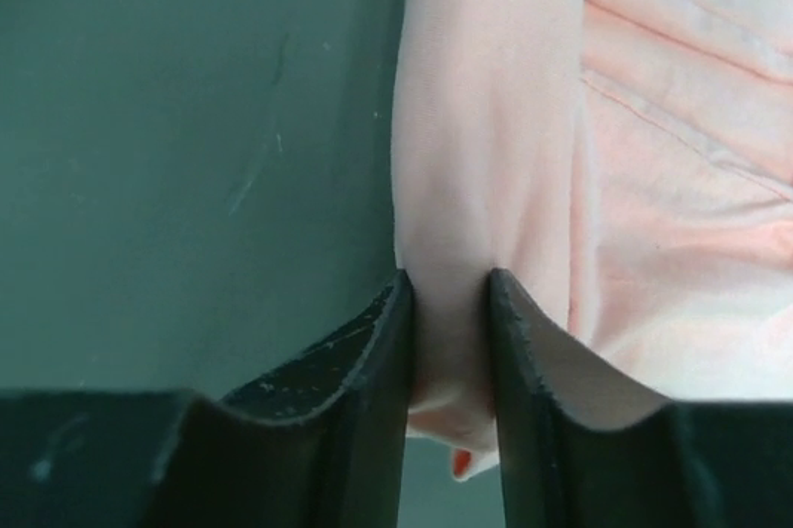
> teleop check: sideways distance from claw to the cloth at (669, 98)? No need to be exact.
Right by 7 cm
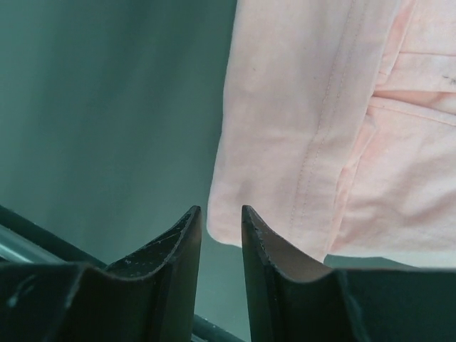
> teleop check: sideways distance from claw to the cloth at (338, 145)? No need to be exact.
Right by 7 cm
